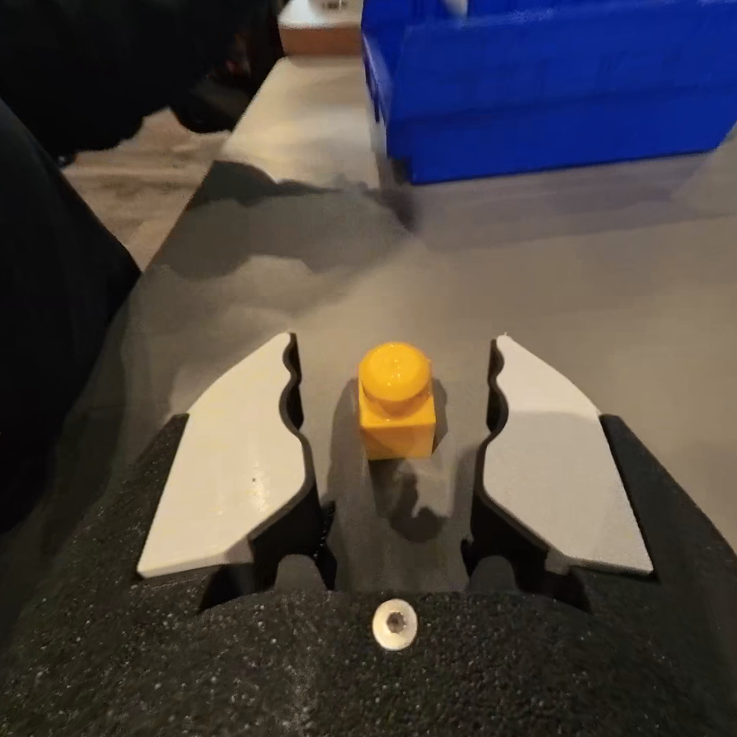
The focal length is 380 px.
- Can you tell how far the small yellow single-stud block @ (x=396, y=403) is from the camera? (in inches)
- I'd estimate 5.5 inches.
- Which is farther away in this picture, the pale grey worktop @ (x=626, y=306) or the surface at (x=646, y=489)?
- The farther one is the pale grey worktop @ (x=626, y=306).
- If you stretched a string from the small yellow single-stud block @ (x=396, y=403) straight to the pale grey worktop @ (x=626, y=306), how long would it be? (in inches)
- I get 6.9 inches.
